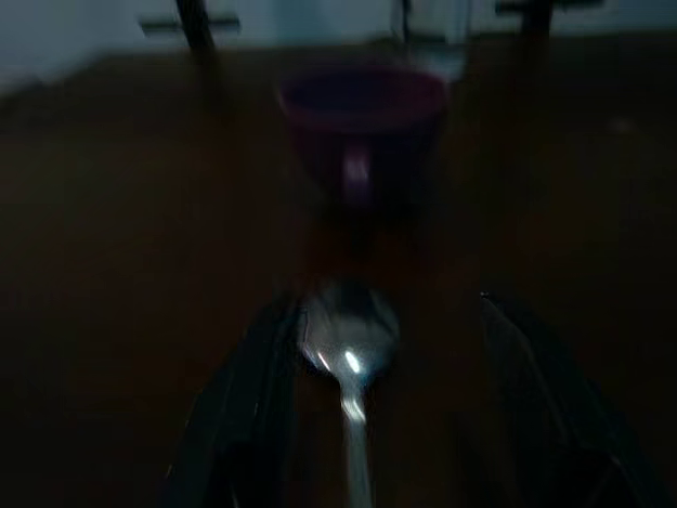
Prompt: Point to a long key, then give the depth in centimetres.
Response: Long key not found

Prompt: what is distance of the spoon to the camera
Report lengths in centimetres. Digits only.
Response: 16

